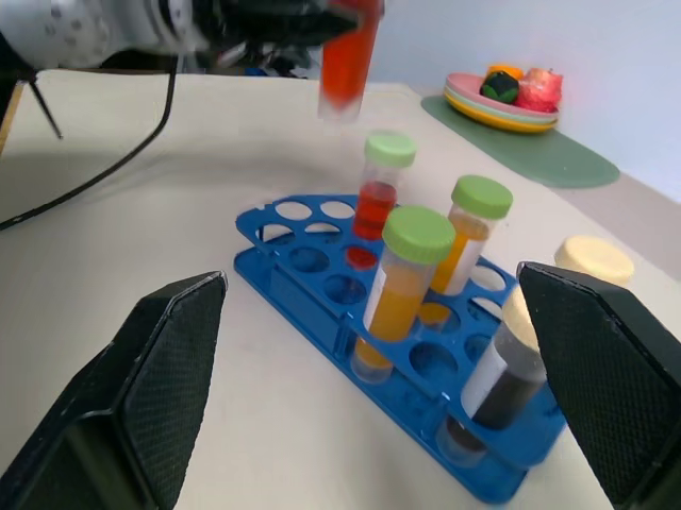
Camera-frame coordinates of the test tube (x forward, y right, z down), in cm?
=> 23.2, 8.1, -2.8
